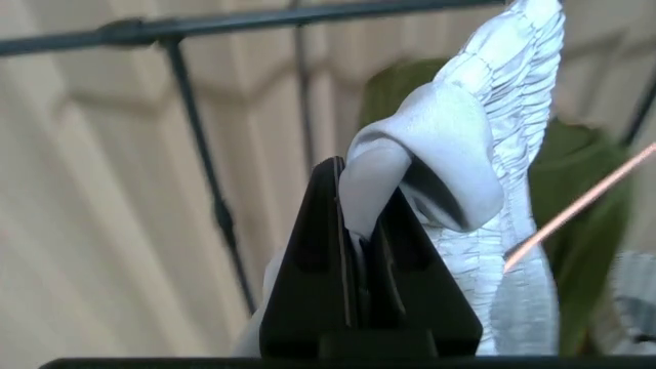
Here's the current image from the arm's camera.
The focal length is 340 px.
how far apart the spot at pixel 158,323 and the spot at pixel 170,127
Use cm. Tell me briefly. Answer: Roughly 74.5 centimeters in a straight line.
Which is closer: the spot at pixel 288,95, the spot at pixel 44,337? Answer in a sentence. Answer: The spot at pixel 288,95 is nearer the lens.
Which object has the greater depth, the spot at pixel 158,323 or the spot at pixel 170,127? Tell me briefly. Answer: Farther: the spot at pixel 158,323
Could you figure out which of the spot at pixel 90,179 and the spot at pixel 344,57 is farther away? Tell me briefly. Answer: Probably the spot at pixel 90,179.
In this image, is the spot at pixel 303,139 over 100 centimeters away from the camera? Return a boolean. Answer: false
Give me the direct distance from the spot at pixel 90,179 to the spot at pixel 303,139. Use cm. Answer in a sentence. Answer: I get 49.3 centimeters.
